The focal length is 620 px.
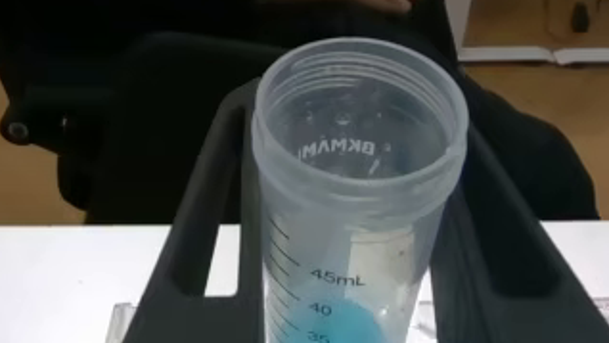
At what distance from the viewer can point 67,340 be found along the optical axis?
0.925 ft

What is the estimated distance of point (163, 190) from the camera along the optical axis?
21.53 inches

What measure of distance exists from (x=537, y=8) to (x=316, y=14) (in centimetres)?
151.1

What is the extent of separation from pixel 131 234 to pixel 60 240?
3.7cm

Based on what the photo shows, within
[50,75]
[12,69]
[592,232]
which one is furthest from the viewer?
[12,69]

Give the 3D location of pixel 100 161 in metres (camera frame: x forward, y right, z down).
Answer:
(0.533, -0.177, -0.009)

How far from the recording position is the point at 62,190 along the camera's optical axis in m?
0.746

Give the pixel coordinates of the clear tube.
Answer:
(360, 230)

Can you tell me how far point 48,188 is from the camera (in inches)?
52.15

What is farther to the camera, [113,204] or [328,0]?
[328,0]

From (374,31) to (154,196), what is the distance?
27.7 cm

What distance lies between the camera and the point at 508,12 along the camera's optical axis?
187.7cm

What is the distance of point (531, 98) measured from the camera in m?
1.559

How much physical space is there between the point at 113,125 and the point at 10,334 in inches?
9.63

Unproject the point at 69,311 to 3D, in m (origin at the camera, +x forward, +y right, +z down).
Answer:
(0.293, -0.111, 0.066)

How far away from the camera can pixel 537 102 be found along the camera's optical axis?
5.095ft

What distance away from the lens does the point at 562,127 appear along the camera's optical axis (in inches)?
58.48

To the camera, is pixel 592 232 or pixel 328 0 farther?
pixel 328 0
